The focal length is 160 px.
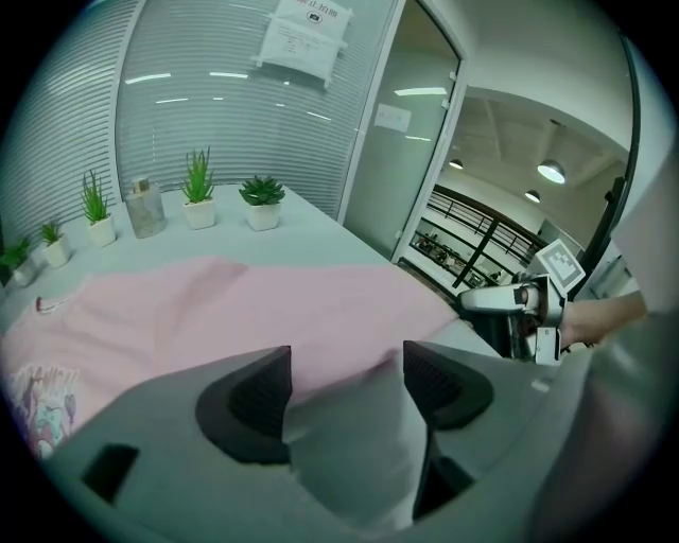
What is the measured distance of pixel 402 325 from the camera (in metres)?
0.16

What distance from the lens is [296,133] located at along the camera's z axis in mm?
571

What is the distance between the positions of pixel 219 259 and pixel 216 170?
0.60 meters

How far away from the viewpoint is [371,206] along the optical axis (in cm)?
131.3

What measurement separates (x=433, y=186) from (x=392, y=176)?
0.53 meters

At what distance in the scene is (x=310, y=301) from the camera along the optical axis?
6.11 inches

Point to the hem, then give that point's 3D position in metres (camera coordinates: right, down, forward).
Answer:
[317,361], at (-0.021, 0.070, 0.110)

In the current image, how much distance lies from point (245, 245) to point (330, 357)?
0.19 metres

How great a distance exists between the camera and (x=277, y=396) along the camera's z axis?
0.06m

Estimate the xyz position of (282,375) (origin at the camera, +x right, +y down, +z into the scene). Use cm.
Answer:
(-3.1, 5.3, 6.7)

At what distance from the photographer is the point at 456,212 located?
1.51 m

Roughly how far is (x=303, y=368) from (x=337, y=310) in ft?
0.21

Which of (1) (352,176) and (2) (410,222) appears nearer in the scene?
(1) (352,176)

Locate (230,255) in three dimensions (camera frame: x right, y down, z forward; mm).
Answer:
(-149, -17, 182)

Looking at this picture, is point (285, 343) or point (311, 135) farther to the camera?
point (311, 135)

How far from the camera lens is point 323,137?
64.6 cm

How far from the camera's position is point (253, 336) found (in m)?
0.11

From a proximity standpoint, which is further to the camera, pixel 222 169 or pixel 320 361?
pixel 222 169
